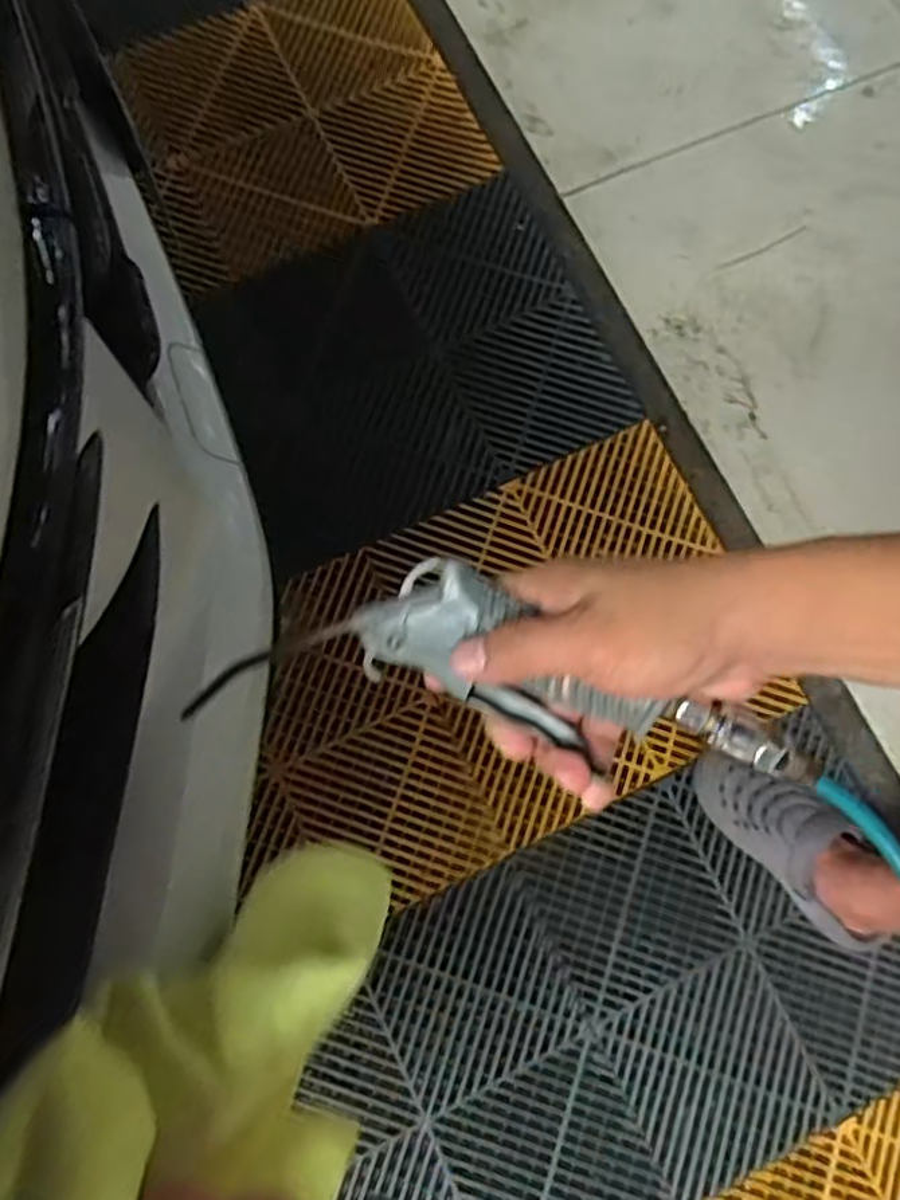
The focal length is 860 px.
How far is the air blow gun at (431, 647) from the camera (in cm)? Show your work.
Edges: (184, 707), (811, 776)
Physical span ≈ 26.8 cm
Span in pixels = √((811 − 184)² + (776 − 707)²) = 631 px
Depth = focal length × physical span / span in pixels = 860 × 26.8 / 631 = 36.5 cm
